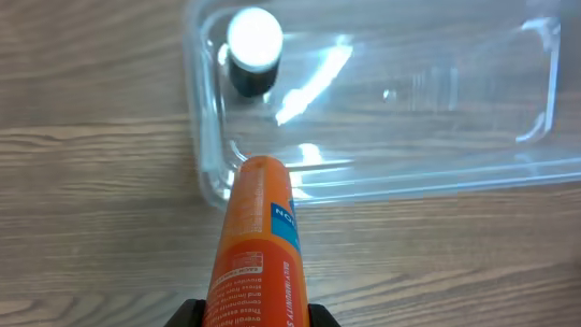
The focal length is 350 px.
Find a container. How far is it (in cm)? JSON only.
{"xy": [405, 109], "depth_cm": 30.7}
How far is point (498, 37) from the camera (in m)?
0.297
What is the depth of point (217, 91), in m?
0.299
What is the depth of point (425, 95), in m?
0.305
